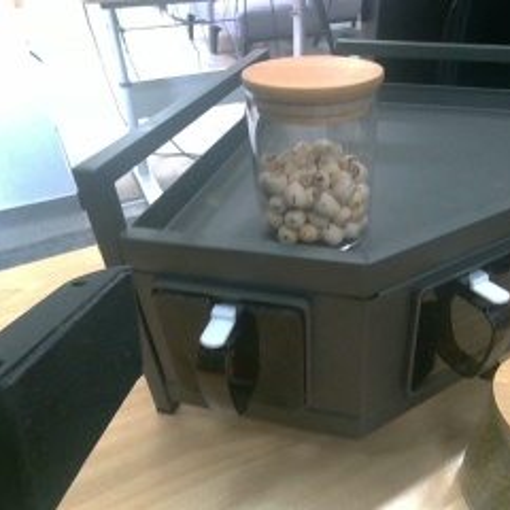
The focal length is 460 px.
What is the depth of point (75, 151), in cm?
214.6
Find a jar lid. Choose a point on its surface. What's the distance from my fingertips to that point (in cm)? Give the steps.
Where the fingertips would meet: pixel (351, 285), depth ≈ 11.4 cm
Jar lid: pixel (317, 88), depth ≈ 19.1 cm
Ahead = object depth - fingertip depth = 19.1 - 11.4 = 7.7 cm
Right of the fingertips ≈ -0.7 cm
Down from the fingertips ≈ -7.7 cm
Distance = sqrt(ahead^2 + right^2 + down^2) = sqrt(7.7^2 + (-0.7)^2 + (-7.7)^2) = 10.9 cm
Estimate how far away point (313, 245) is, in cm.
24.0
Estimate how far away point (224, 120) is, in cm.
240.5
